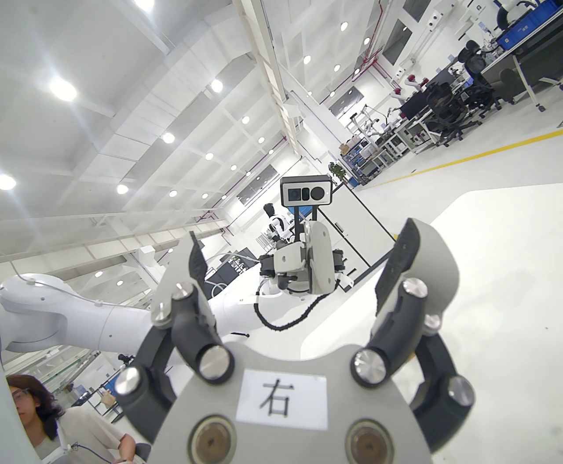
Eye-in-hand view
(1) Out of the surface at [323, 347] and the surface at [61, 168], which one is the farther away?
Options: the surface at [61, 168] | the surface at [323, 347]
Solution: the surface at [61, 168]
(2) Need depth of the surface at [371, 154] from the camera.
Options: 44.6 m | 11.7 m | 6.0 m | 22.9 m
Solution: 6.0 m
(3) The surface at [418, 109] is how far from the camera?
Options: 2.8 m | 6.0 m | 4.1 m
Solution: 4.1 m
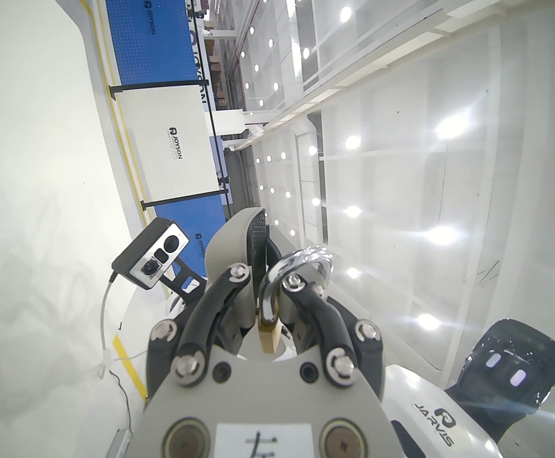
(4) Out of the surface at [155, 39] and the surface at [282, 373], which one is the farther away?
Options: the surface at [282, 373] | the surface at [155, 39]
Solution: the surface at [155, 39]
(5) Need depth of the surface at [162, 190] from the camera.
Options: 1.5 m | 0.8 m | 2.8 m
Solution: 2.8 m
(6) The surface at [459, 86] is how far from the camera?
Options: 3.4 m | 2.0 m | 1.2 m
Solution: 3.4 m
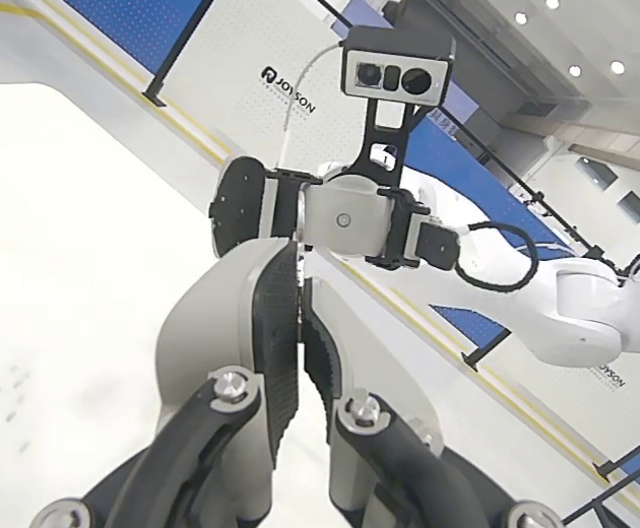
(7) Out of the surface at [222, 38] and the surface at [567, 177], which one is the farther away?
Options: the surface at [222, 38] | the surface at [567, 177]
Solution: the surface at [567, 177]
(8) Need depth of the surface at [591, 28] from the camera.
Options: 5.9 m | 11.8 m | 8.4 m | 16.8 m
Solution: 5.9 m
(9) The surface at [129, 283] is how far from the camera? Roughly is fine.
Solution: 0.5 m
